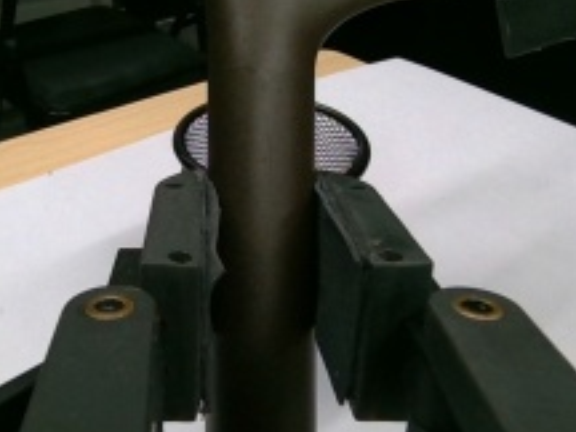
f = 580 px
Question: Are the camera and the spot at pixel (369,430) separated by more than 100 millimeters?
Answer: yes

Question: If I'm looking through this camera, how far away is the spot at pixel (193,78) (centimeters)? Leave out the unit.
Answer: 113.8

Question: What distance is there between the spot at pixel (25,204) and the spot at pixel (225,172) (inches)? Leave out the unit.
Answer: 12.8

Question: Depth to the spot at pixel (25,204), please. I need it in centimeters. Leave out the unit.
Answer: 36.8

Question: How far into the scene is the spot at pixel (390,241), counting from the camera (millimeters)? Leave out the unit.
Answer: 83

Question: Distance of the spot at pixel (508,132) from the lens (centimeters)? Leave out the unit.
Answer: 51.1

